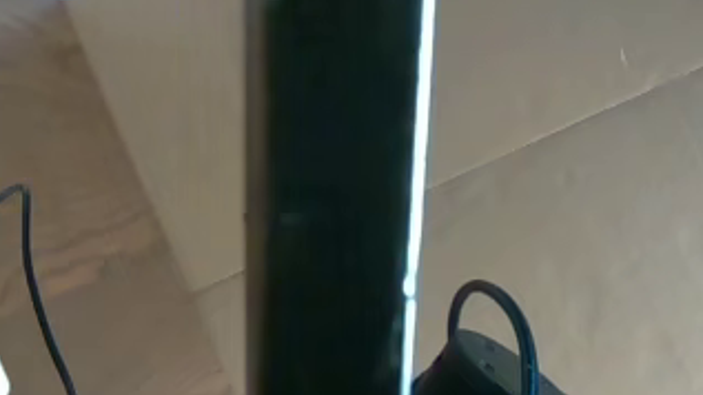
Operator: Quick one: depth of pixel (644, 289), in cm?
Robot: 78.7
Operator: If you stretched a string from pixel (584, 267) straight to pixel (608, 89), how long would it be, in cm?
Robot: 19.2
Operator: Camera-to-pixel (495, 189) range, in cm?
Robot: 80.5
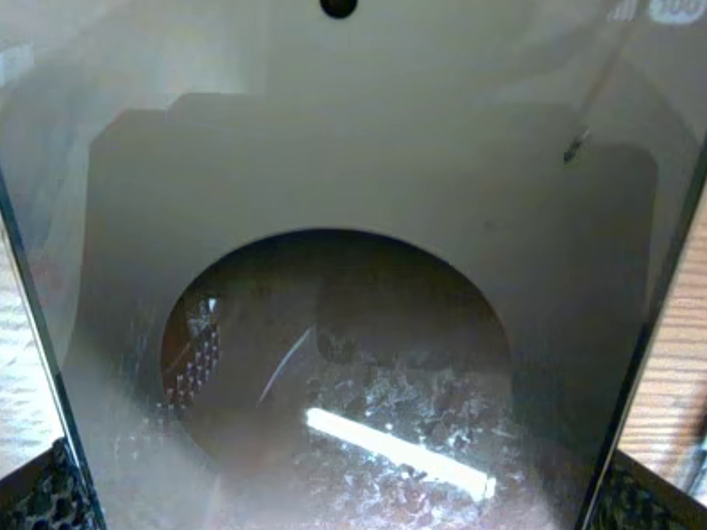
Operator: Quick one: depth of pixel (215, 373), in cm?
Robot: 8.0
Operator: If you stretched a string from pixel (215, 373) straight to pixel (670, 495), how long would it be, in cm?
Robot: 6.3
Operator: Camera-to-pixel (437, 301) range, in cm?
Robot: 7.7
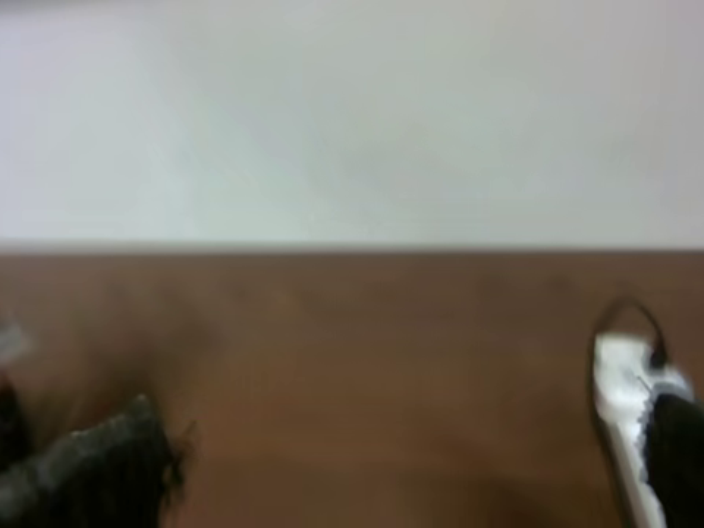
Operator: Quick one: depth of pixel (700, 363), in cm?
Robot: 42.3
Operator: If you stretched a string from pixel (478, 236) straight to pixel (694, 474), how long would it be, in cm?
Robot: 57.8
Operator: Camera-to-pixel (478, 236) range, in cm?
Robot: 63.0
